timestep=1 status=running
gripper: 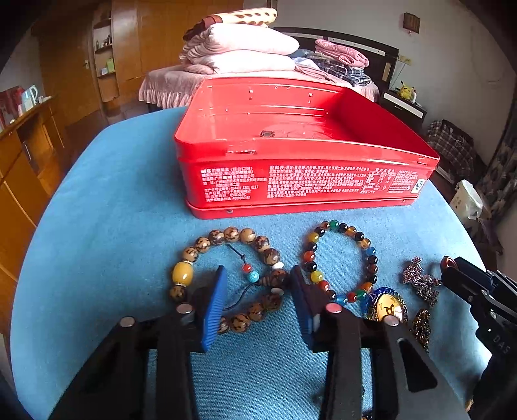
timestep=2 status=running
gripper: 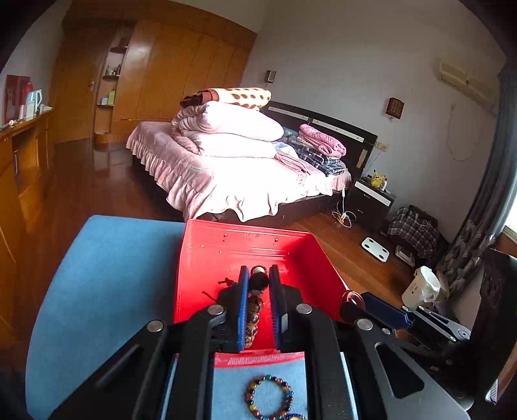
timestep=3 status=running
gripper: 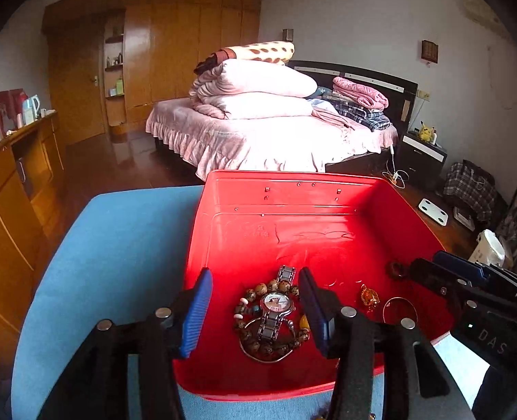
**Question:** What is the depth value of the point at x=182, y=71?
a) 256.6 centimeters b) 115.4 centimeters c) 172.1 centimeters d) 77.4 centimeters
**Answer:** a

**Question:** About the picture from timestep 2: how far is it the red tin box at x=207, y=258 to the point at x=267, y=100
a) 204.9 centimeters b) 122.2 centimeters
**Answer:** b

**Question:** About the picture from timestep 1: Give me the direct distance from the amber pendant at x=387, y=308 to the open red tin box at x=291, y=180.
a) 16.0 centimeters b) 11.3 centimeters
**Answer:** b

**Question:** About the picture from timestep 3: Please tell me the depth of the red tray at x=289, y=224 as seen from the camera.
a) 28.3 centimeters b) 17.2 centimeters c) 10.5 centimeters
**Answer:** a

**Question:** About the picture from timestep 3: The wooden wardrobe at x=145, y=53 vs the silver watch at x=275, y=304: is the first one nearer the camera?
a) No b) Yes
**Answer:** a

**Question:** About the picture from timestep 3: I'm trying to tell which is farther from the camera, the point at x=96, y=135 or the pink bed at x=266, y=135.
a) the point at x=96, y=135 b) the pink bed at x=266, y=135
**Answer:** a

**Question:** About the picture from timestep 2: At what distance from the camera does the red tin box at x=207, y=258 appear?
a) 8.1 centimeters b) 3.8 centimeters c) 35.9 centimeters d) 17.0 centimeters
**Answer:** c

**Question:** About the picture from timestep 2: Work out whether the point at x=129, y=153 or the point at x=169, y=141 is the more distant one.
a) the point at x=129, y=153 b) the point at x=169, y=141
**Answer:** a

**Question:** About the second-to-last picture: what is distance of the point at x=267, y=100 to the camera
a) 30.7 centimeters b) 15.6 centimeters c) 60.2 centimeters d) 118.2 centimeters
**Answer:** d

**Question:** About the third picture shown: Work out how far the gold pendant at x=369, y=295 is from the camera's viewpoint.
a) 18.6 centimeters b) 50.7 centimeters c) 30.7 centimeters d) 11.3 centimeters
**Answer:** a

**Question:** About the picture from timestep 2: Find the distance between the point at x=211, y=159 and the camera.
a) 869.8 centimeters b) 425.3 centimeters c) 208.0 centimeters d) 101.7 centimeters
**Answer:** d

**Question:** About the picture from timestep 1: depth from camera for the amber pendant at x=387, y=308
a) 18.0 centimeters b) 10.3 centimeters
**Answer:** b

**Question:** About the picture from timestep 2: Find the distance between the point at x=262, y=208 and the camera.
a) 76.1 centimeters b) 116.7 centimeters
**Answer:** b

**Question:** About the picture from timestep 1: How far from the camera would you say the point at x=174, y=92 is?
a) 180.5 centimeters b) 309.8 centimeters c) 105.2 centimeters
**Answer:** c

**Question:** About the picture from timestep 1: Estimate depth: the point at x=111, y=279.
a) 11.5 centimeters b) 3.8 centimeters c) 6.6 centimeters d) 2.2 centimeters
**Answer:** a

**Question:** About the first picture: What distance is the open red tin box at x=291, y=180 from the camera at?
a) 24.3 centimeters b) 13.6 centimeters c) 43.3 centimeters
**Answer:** b

